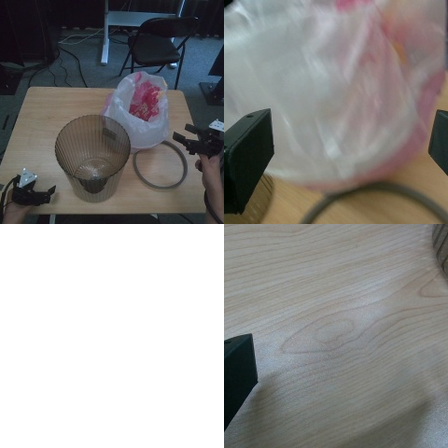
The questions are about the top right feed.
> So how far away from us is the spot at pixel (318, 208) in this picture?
~11.7in
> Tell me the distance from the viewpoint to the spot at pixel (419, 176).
~11.5in
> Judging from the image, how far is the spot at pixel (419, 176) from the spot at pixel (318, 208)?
~6.0in
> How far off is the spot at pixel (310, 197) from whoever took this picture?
~12.5in
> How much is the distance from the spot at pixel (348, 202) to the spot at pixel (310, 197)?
~2.5in
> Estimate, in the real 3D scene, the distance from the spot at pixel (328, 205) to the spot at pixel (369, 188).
~2.5in
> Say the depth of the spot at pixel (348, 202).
~11.5in
